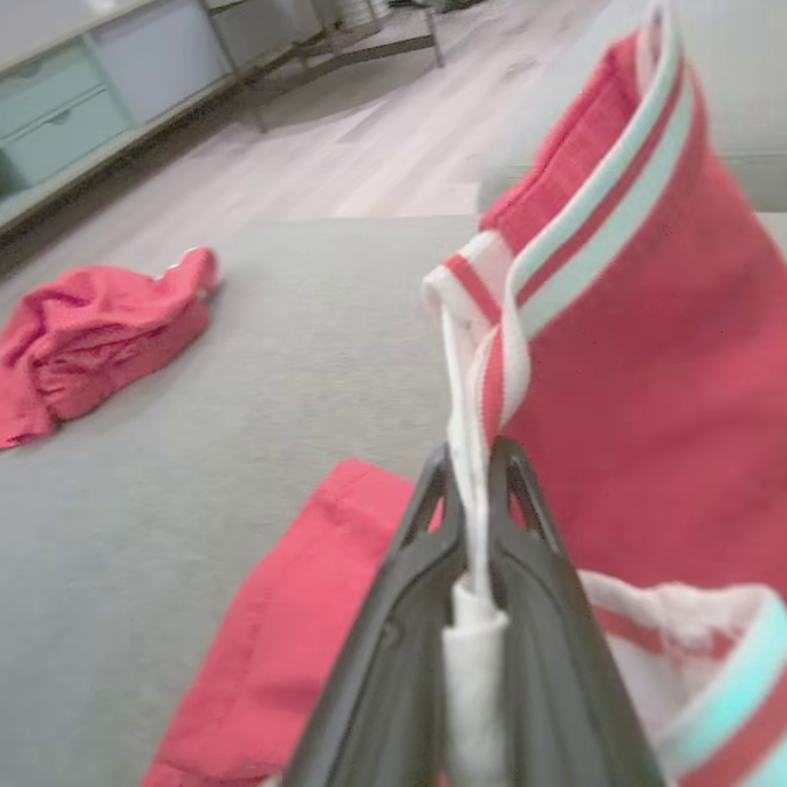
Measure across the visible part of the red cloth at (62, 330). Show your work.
Physical size ≈ 9.4 cm
Opposite edges: (37, 288), (103, 399)
Size in the image = √((103 − 37)² + (399 − 288)²) = 129 px
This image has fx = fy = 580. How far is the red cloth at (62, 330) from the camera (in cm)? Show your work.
Depth = focal length × physical size ÷ size in the image = 580 × 9.4 ÷ 129 = 42.3 cm
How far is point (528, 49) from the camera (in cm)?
207.8
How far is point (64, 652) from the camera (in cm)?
28.1
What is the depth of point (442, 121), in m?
1.770
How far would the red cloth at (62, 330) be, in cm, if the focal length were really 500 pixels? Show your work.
Depth = focal length × physical size ÷ size in the image = 500 × 9.4 ÷ 129 = 36.4 cm
